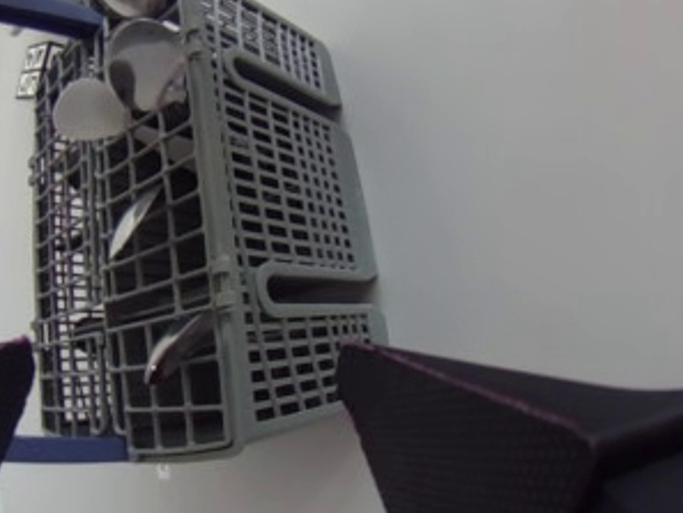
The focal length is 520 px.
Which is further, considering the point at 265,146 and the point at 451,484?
the point at 265,146

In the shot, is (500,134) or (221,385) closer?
(221,385)

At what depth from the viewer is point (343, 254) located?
25.0 cm

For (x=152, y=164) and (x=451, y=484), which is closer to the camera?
(x=451, y=484)

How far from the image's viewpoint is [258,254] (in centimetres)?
19.7

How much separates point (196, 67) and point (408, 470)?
0.164m

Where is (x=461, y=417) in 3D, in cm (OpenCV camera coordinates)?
(1.9, 2.4, 7.4)

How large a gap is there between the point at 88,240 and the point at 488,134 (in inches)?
7.79

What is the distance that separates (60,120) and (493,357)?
0.216 meters

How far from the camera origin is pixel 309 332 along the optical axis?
21.3cm

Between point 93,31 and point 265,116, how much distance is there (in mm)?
108

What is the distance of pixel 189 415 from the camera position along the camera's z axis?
17.2cm

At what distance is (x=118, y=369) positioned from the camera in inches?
7.73

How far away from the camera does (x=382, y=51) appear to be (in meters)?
0.281

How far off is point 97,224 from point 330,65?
16.6 cm

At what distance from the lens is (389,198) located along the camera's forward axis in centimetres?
27.5

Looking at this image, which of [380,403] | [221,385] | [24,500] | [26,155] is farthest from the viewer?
[26,155]

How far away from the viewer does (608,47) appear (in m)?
0.213

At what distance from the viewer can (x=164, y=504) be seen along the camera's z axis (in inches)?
13.75

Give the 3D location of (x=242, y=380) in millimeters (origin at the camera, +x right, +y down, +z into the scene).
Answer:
(-32, 42, 171)

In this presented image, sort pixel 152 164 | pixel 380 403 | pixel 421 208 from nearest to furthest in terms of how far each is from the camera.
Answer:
1. pixel 380 403
2. pixel 152 164
3. pixel 421 208

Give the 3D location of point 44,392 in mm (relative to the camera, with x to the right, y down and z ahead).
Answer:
(-151, 75, 235)

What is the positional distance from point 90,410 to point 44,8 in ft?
0.647
